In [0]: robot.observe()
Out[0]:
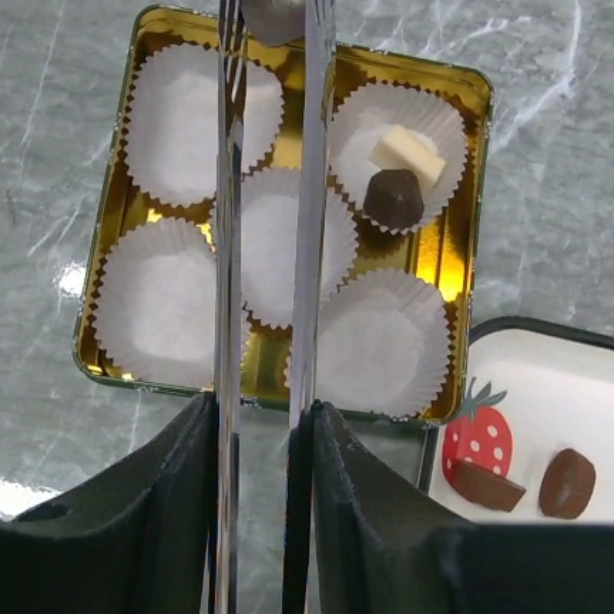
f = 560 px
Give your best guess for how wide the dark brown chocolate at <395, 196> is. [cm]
3 cm.
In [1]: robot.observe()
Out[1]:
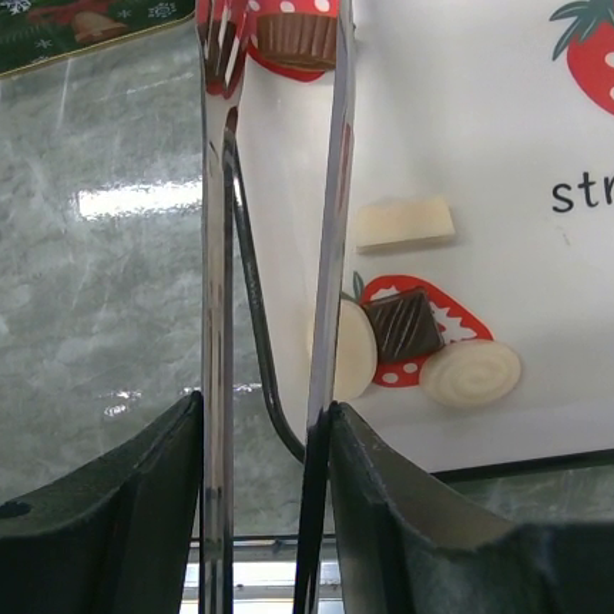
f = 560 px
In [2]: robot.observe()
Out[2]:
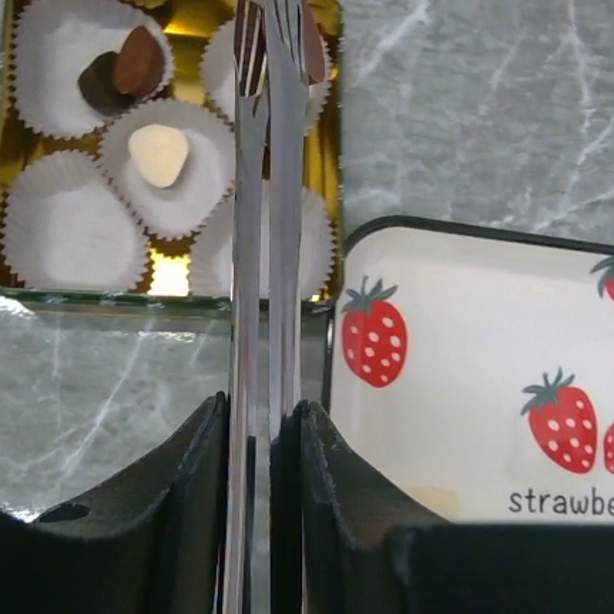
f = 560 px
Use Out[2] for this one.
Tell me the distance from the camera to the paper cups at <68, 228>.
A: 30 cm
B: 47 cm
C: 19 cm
A: 30 cm
